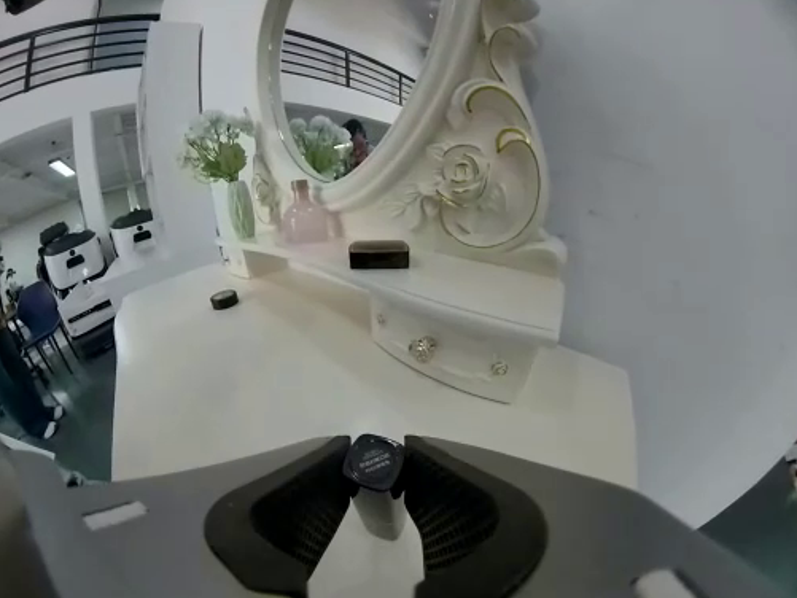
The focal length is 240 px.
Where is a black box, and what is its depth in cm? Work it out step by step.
Pixel: (381, 253)
Edges: (349, 255), (409, 255)
Apparent span = 409 − 349 = 60 px
Real span ≈ 6.4 cm
Depth = focal length × real span / apparent span = 240 × 6.4 / 60 = 25.6 cm
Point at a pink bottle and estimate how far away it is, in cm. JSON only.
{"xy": [303, 217], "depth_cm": 38.2}
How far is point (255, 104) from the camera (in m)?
0.418
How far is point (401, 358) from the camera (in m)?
0.258
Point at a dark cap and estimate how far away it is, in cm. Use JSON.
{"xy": [376, 465], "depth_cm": 9.1}
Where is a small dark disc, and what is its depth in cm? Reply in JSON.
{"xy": [223, 298], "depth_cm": 38.5}
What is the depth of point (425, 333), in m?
0.218
